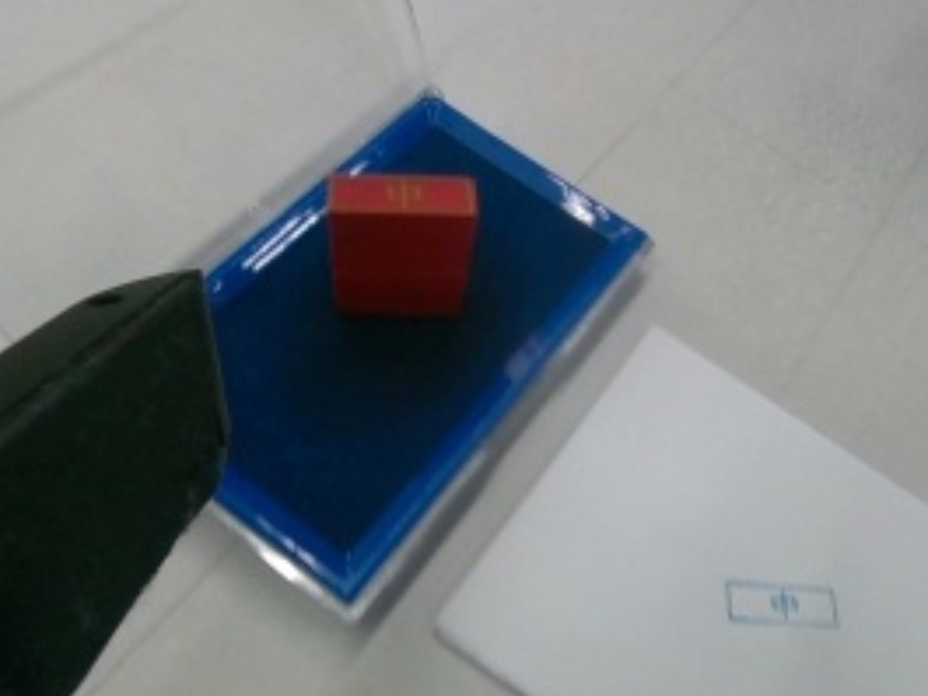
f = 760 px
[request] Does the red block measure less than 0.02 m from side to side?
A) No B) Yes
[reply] A
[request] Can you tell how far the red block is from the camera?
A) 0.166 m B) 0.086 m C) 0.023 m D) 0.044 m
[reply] A
